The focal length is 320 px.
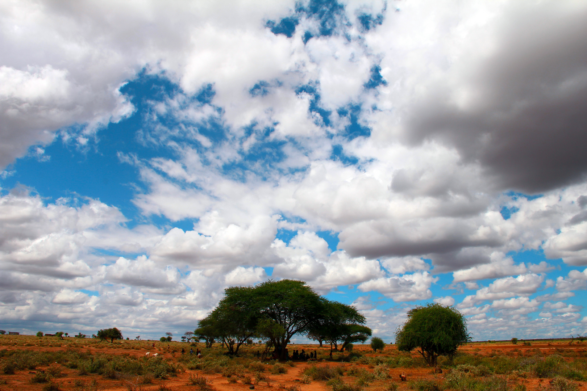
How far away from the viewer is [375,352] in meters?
72.4

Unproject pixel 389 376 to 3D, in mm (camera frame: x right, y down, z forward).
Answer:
(7744, 14654, 25750)

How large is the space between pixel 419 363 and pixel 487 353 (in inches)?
1024

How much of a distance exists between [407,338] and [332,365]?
11.4 meters

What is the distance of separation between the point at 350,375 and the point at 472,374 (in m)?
9.63

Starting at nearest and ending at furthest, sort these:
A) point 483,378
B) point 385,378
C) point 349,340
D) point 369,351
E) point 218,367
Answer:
point 483,378 → point 385,378 → point 218,367 → point 349,340 → point 369,351

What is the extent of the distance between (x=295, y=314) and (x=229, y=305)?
10.7m

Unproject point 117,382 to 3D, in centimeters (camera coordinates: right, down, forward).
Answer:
(-1183, 1260, 2142)

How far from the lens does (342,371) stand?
96.5 feet

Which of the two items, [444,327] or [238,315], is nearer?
[444,327]

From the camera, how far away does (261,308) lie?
48.7 meters

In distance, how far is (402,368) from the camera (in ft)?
109

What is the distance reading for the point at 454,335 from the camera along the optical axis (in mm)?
28688

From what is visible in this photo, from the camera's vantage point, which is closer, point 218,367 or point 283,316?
point 218,367

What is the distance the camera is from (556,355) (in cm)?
3192

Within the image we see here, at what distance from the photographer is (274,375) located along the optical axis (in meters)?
29.5

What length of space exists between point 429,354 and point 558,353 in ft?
102

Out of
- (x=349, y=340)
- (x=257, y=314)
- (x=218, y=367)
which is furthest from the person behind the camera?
(x=349, y=340)

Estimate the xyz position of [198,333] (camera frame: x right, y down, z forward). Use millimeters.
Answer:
(-20448, 29683, 68250)

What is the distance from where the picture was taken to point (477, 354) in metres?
48.6

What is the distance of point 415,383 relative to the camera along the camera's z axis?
1939 centimetres

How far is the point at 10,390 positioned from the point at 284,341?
1383 inches

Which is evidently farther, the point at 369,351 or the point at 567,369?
the point at 369,351
